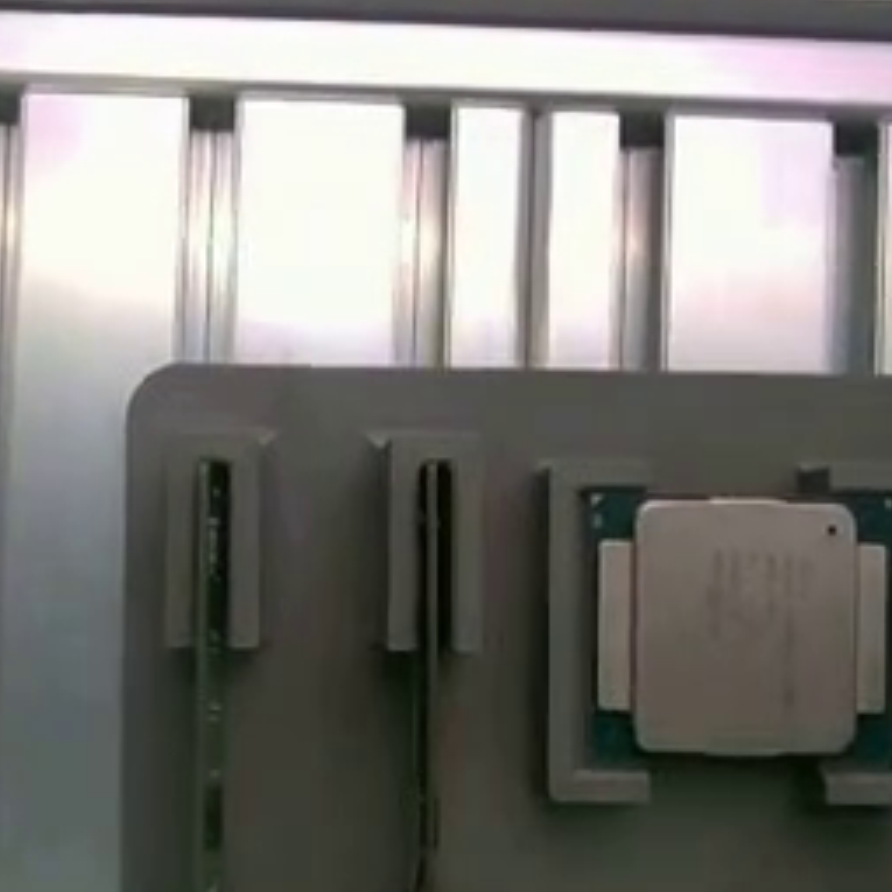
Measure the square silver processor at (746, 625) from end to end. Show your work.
Physical span ≈ 4.2 cm
Edges: (746, 501), (746, 753)
Span in the image = 753 - 501 = 252 px
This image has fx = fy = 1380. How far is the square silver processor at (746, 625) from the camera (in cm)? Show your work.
Distance from the camera = focal length * physical span / span in the image = 1380 * 4.2 / 252 = 23.0 cm
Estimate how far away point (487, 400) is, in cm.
24.7
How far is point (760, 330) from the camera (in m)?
0.253
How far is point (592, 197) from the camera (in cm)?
25.6
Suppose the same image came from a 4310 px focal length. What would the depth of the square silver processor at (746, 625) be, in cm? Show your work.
Distance from the camera = focal length * physical span / span in the image = 4310 * 4.2 / 252 = 71.8 cm
